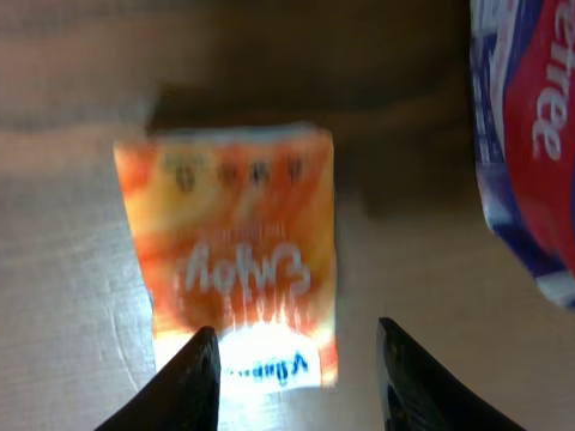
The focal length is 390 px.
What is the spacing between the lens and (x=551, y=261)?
0.096 m

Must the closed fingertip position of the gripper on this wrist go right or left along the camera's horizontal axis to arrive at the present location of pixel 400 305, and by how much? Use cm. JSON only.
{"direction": "right", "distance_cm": 4.1}

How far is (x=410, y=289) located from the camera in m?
0.137

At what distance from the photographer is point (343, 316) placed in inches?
5.44

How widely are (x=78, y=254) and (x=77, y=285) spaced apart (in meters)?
0.011

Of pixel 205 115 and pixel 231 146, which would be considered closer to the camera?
pixel 231 146

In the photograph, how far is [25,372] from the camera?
0.133 m

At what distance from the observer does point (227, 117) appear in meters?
0.115

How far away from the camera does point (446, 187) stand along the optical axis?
0.127 m

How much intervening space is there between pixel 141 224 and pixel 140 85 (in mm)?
44

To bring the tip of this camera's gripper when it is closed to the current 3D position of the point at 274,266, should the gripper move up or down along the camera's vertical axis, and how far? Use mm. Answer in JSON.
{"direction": "up", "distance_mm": 22}

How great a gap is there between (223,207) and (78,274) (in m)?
0.065

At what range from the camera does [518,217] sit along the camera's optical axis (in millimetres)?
106

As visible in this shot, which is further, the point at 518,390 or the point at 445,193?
the point at 518,390

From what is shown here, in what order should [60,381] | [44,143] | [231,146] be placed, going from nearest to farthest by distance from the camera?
[231,146]
[44,143]
[60,381]

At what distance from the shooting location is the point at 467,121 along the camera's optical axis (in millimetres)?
122

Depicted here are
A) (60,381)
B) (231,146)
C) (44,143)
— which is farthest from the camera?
(60,381)

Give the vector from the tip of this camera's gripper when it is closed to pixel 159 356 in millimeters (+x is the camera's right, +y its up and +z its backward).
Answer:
(-33, -2, -7)

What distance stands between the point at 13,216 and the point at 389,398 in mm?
118

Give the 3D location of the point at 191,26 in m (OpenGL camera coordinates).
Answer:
(-0.027, 0.052, -0.107)

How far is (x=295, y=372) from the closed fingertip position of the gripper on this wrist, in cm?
1.5

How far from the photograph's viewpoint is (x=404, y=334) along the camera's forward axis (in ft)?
0.270

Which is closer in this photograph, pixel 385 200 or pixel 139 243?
pixel 139 243

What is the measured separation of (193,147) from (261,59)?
0.131ft

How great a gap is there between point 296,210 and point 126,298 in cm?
7.2

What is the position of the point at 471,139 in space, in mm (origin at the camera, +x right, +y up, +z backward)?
(59, 24, -123)

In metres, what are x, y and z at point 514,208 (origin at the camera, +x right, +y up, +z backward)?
(0.062, 0.002, -0.106)
